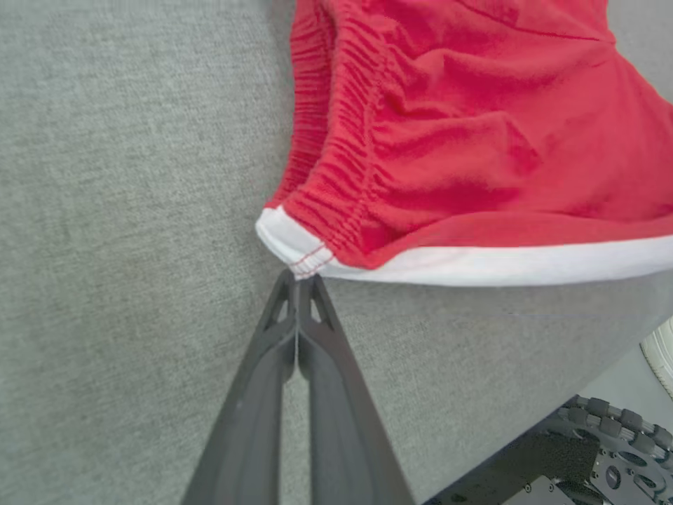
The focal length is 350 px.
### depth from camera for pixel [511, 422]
~156 millimeters

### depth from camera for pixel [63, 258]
~84 millimeters

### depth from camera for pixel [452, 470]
~140 millimeters

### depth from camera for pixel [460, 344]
~140 millimeters

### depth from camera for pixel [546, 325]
~168 millimeters

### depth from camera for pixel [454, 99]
~144 millimeters

